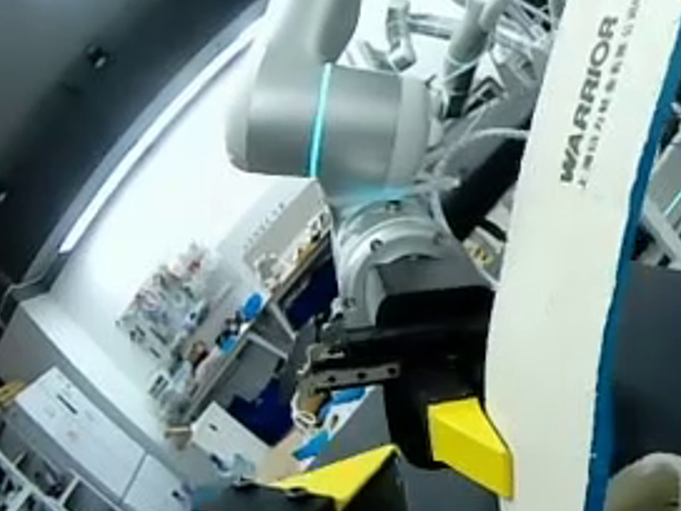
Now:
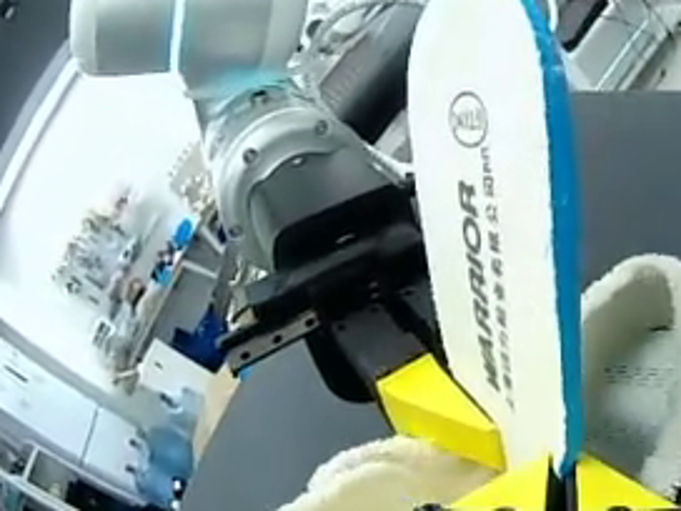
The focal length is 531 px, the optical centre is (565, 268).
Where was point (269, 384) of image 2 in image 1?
hidden
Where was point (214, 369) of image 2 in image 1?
[271, 442]
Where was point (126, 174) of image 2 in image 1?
[202, 239]
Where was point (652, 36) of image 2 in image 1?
out of view
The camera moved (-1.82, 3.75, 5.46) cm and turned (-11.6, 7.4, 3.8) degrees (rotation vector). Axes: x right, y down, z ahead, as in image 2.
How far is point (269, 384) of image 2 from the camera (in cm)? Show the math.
Match in image 1: hidden, so can't triangulate
Estimated depth ≈ 48.5 cm
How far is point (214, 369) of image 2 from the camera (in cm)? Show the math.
Match in image 1: (271, 442)
Lens distortion: too large to triangulate
Estimated depth ≈ 326.6 cm
